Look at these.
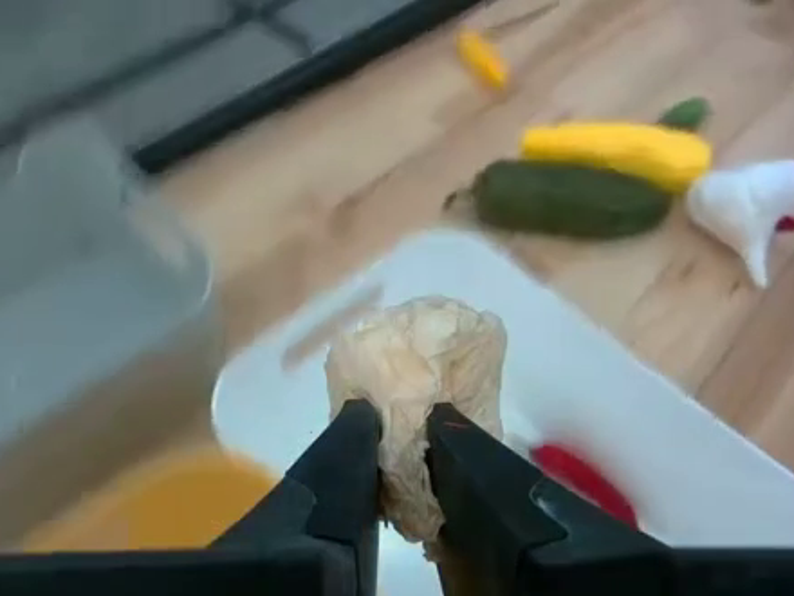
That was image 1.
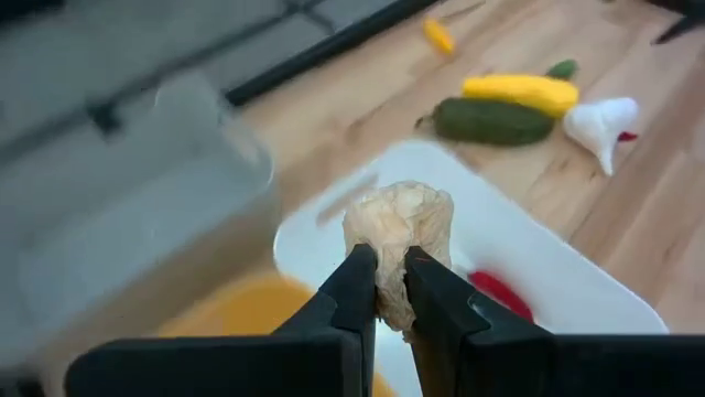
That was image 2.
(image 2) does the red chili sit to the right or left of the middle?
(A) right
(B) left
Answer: A
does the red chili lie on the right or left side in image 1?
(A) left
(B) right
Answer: B
